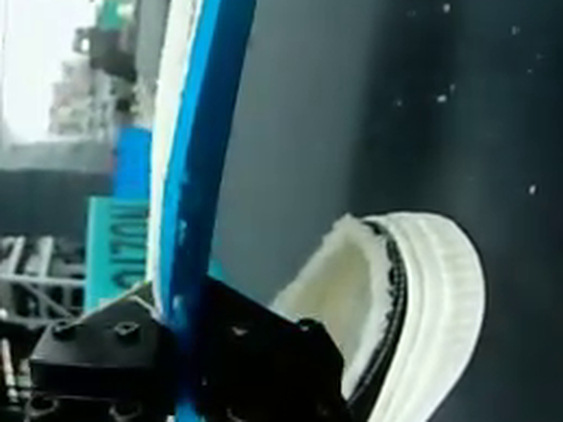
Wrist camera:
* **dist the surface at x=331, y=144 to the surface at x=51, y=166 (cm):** 173.9
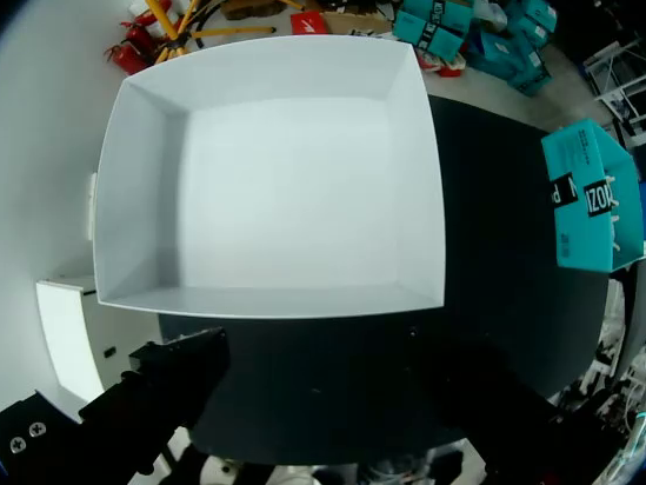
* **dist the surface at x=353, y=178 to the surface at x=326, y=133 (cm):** 8.0
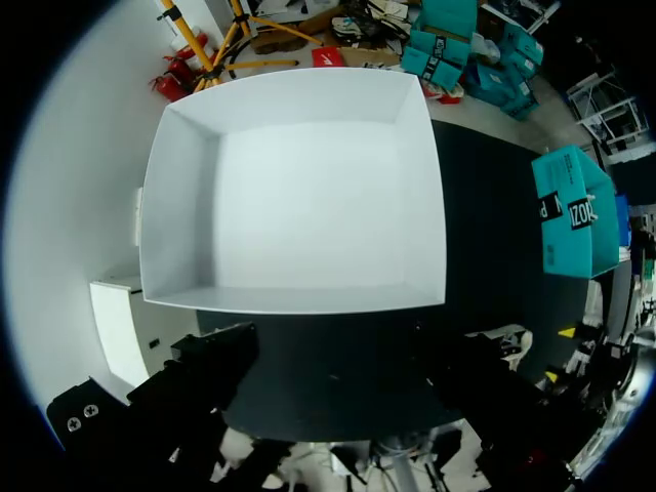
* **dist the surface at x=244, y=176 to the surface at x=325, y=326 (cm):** 29.4
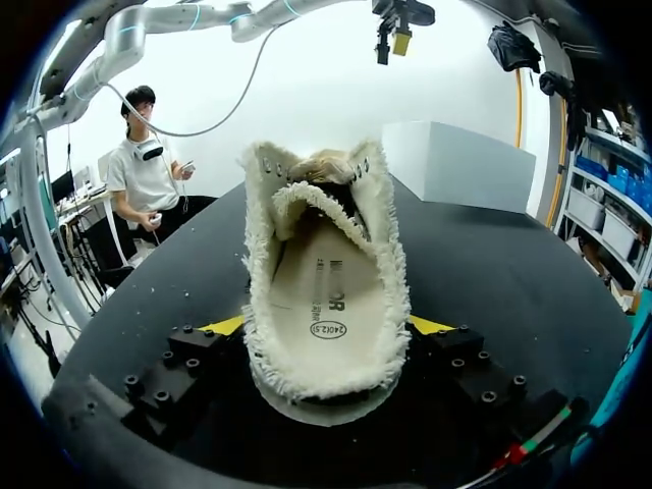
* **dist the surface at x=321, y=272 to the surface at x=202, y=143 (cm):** 171.8
